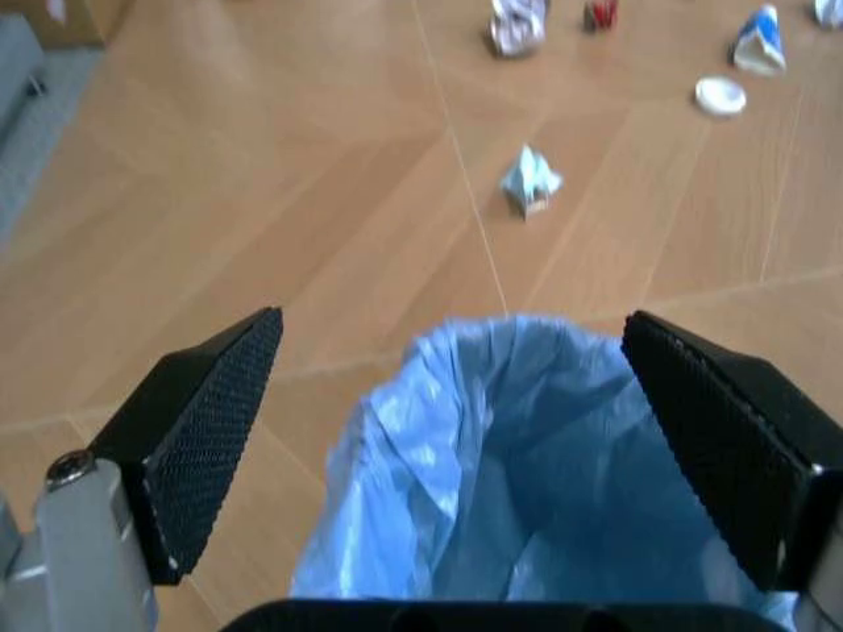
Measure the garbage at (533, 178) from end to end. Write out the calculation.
True size: about 9.0 cm
Endpoints: (516, 202), (546, 160)
Size in the image = sqrt((546 - 516)^2 + (202 - 160)^2) = 52 px
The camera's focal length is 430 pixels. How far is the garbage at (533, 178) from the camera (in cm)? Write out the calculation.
Distance = focal length * true size / size in the image = 430 * 9.0 / 52 = 74.4 cm
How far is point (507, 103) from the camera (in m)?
0.878
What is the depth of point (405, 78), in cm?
93.6
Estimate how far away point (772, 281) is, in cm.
63.7
